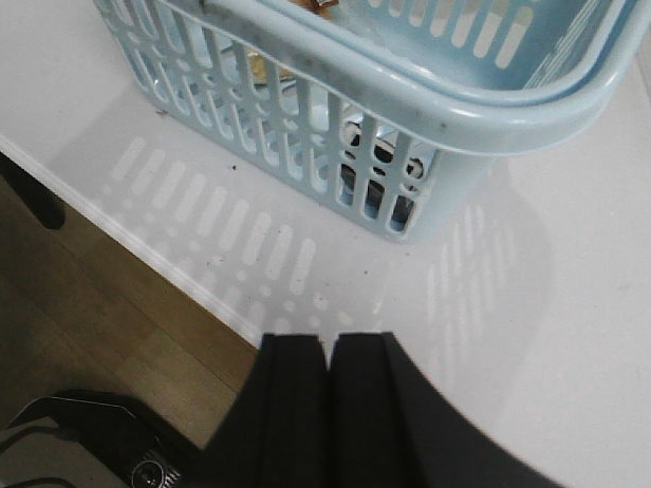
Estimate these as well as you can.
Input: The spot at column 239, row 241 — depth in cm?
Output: 36.4
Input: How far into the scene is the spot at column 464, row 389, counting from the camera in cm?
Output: 33.3
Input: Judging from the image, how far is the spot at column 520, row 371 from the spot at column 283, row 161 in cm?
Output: 20.5
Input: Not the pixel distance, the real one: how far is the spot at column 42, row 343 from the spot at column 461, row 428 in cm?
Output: 121.7
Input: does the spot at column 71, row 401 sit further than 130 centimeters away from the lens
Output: no
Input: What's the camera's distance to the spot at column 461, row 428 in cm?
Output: 7.9
